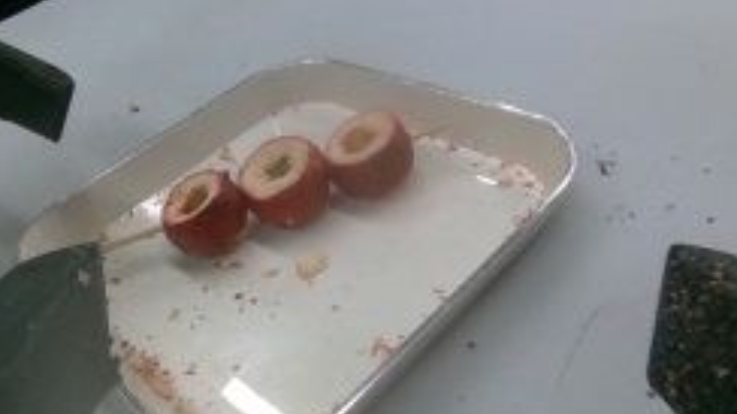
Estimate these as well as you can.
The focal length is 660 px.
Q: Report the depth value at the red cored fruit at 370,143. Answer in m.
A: Roughly 0.218 m from the viewpoint.
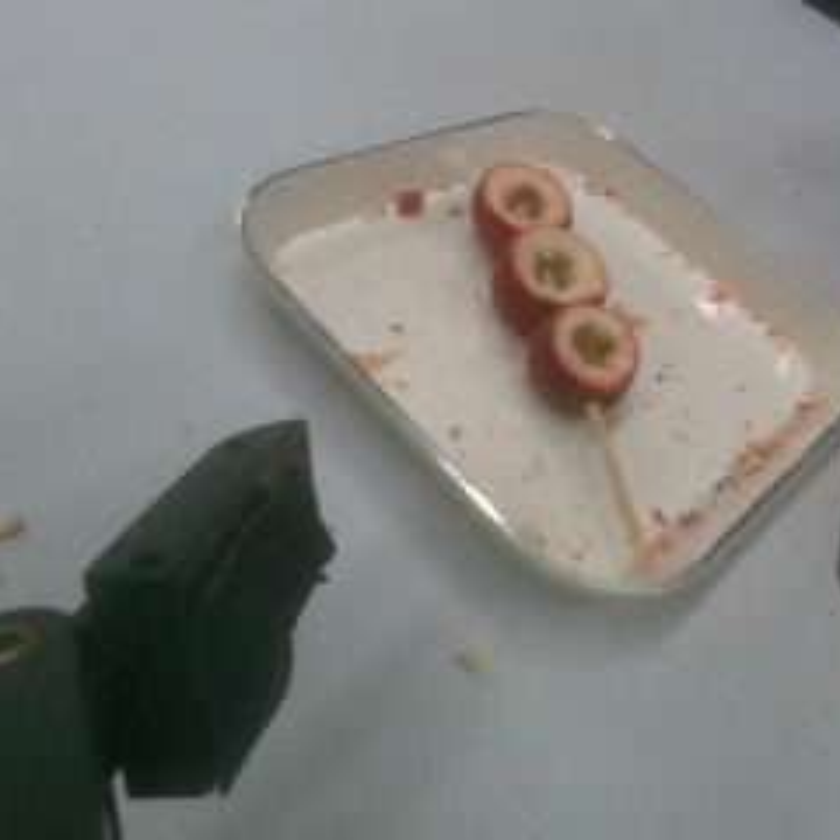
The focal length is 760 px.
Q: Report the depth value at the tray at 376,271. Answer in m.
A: Roughly 0.215 m from the viewpoint.
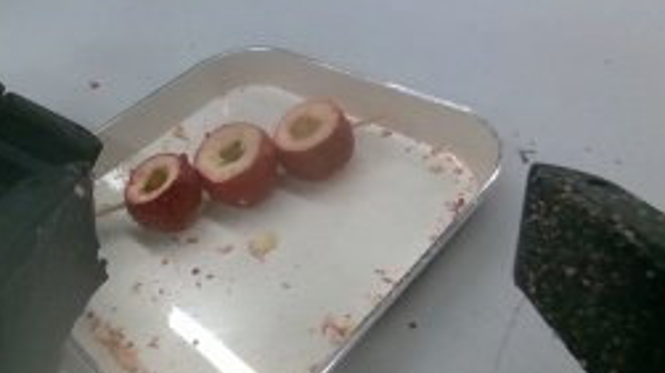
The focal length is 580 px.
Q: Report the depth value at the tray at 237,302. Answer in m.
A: Roughly 0.182 m from the viewpoint.
